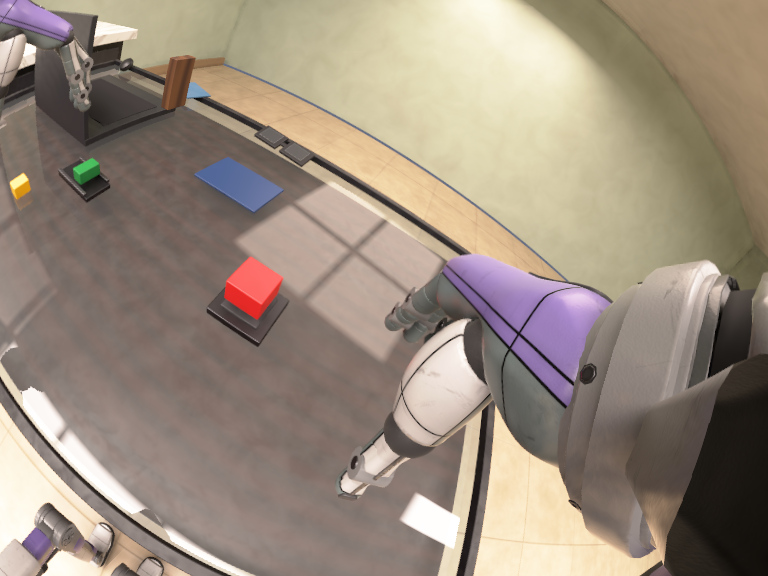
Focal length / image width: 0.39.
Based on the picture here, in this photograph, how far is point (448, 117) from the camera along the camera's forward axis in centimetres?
314.6

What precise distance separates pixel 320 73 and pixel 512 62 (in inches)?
91.73

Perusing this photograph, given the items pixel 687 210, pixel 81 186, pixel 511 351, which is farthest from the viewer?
pixel 687 210

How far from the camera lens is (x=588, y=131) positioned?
2693 mm

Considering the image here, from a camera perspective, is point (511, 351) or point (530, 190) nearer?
point (511, 351)

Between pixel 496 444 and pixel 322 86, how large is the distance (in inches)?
163.20

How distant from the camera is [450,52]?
2633 mm

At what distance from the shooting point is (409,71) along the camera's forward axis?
2897 millimetres

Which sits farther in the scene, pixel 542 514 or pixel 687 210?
pixel 687 210

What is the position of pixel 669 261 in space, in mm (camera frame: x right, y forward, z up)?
(4421, 3196, 410)

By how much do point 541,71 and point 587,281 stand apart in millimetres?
3053

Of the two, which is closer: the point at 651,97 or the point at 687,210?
the point at 651,97

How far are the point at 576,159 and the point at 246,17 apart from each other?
15.662 feet

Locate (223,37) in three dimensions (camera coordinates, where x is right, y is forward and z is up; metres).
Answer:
(-2.247, 2.779, 3.507)

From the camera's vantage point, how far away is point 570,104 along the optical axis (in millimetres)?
2581

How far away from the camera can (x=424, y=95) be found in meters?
3.046

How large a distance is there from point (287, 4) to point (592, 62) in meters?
3.767

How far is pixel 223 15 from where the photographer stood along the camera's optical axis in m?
2.435

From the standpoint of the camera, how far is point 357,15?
254.1cm

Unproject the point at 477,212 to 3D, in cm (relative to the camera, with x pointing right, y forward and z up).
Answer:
(116.6, 357.4, 94.1)

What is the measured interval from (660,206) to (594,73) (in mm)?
2020

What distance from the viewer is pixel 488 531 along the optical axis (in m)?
1.130

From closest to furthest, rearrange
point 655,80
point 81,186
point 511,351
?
1. point 511,351
2. point 81,186
3. point 655,80
